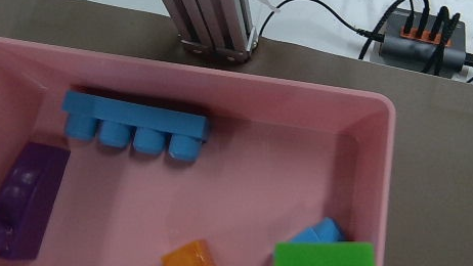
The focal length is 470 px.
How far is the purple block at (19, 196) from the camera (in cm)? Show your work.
True size ~ 9.4 cm
Opposite edges: (0, 257), (36, 143)
Apparent size = sqrt((36 - 0)**2 + (257 - 143)**2) = 120 px
Depth = focal length * true size / apparent size = 470 * 9.4 / 120 = 36.8 cm
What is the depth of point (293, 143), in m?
0.436
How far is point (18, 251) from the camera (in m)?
0.382
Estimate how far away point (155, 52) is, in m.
0.465
